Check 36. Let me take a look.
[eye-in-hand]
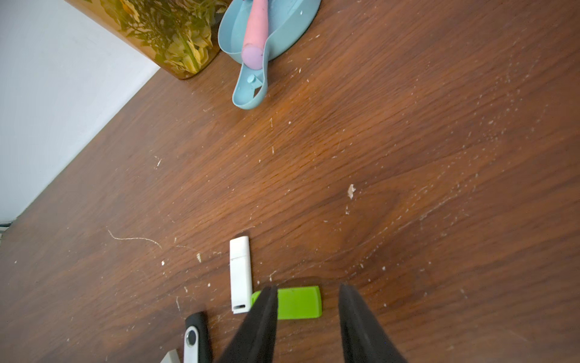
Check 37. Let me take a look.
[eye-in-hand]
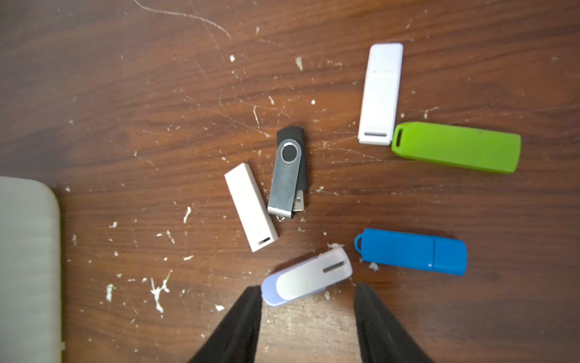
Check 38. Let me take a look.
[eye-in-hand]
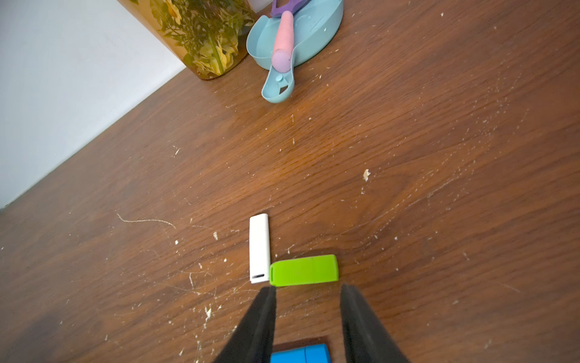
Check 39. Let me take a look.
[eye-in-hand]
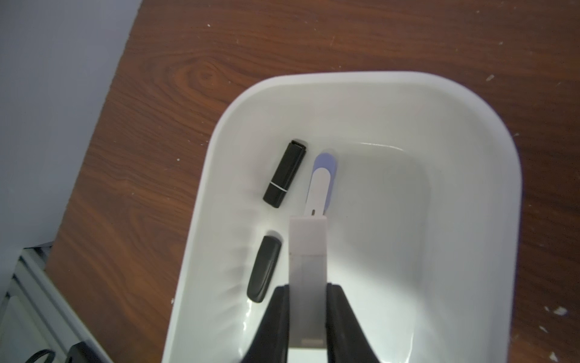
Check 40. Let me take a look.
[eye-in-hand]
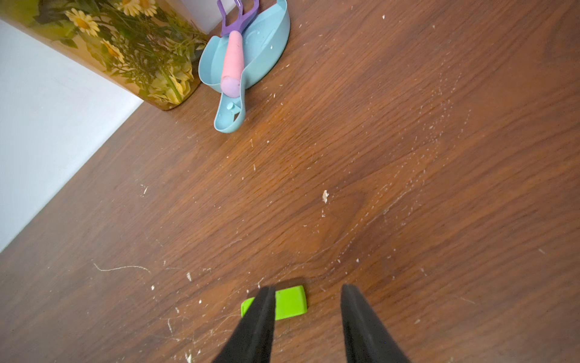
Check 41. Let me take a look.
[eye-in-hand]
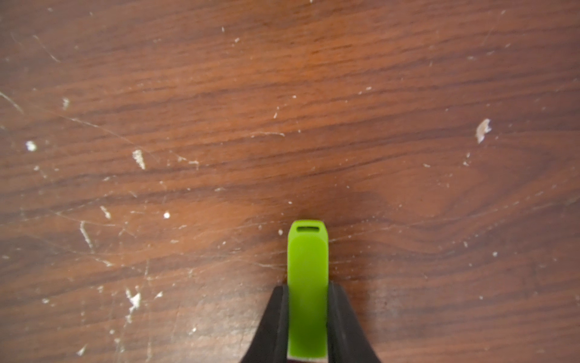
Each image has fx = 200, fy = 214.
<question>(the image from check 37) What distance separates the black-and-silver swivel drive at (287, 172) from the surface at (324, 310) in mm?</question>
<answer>around 86 millimeters</answer>
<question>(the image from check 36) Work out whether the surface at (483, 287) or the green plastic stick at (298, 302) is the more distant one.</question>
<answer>the green plastic stick at (298, 302)</answer>
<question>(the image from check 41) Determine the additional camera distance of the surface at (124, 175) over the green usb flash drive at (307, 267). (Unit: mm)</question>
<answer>around 21 millimeters</answer>
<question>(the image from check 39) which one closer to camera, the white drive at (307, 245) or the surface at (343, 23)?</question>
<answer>the white drive at (307, 245)</answer>
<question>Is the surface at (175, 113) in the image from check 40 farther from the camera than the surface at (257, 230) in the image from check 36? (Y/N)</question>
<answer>Y</answer>
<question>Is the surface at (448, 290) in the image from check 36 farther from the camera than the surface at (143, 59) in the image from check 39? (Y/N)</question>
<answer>N</answer>
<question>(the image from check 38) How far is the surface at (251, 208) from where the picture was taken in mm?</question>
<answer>around 222 millimeters</answer>
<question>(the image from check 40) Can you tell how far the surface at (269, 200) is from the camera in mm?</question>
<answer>around 207 millimeters</answer>
